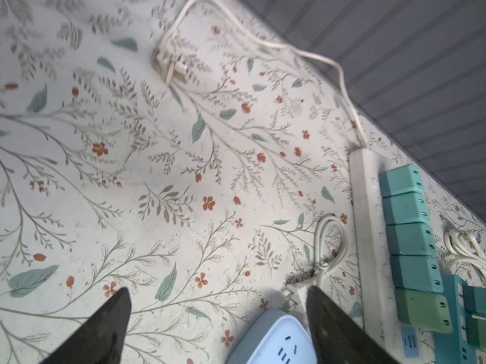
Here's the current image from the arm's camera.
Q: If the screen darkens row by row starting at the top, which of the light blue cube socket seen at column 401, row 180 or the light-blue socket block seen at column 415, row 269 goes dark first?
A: the light blue cube socket
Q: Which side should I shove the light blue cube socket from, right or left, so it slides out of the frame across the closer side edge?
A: left
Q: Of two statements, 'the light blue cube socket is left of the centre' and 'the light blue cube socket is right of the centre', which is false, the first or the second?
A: the first
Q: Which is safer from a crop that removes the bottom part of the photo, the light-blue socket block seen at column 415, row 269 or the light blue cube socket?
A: the light blue cube socket
